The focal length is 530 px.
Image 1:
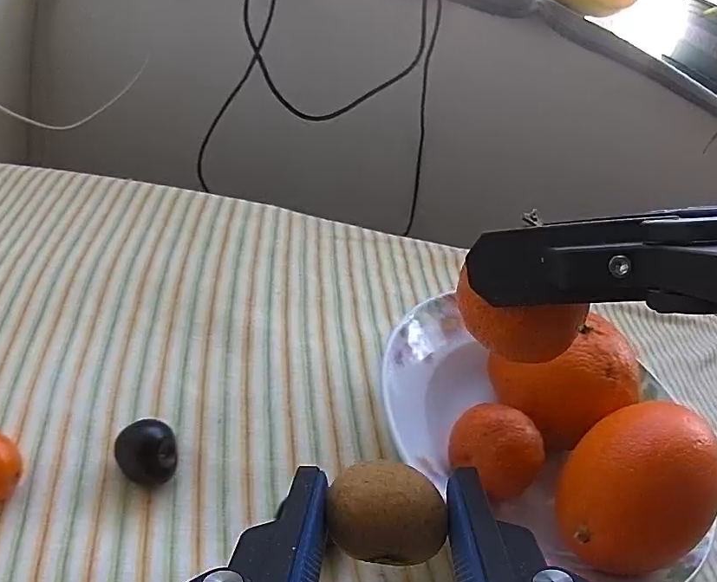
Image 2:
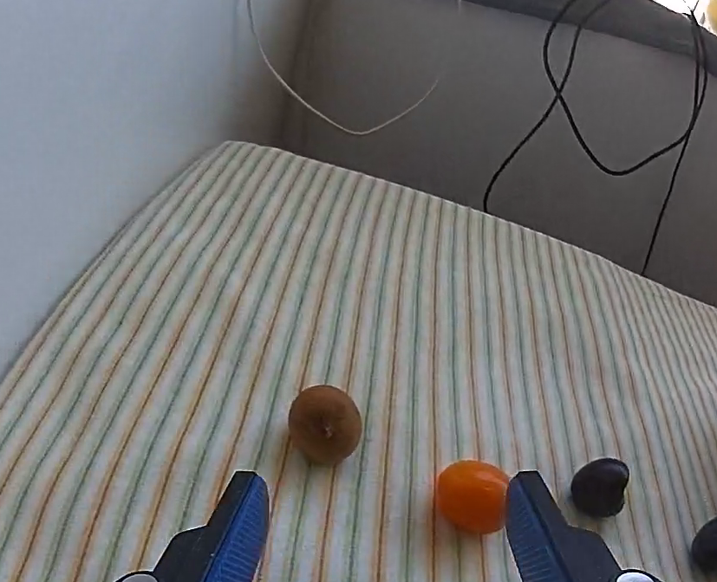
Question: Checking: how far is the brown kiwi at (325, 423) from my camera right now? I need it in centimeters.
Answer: 17.4 centimetres

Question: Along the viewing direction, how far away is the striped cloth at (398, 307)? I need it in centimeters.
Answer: 25.5 centimetres

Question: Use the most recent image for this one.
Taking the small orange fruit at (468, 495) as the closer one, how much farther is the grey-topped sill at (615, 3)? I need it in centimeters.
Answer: 23.2 centimetres

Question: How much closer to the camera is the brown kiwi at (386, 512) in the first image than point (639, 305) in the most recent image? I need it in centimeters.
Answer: 21.2 centimetres

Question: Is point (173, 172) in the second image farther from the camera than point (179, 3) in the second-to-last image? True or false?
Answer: False

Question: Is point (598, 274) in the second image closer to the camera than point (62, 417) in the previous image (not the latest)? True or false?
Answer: False

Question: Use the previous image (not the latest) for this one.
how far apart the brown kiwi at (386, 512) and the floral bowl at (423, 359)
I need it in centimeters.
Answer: 13.6 centimetres

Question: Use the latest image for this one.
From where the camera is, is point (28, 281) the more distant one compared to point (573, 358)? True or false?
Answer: False

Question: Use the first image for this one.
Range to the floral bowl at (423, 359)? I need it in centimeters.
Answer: 23.6 centimetres

